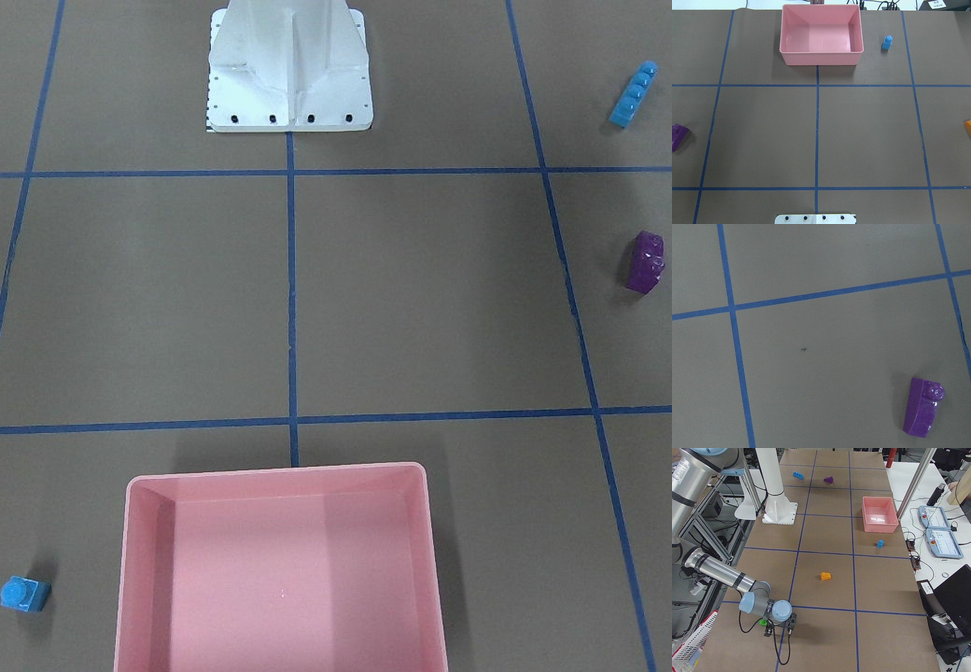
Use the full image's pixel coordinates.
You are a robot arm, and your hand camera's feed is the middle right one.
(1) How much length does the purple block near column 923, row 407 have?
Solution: About 9.2 cm
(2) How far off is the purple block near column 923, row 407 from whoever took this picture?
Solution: About 34.5 cm
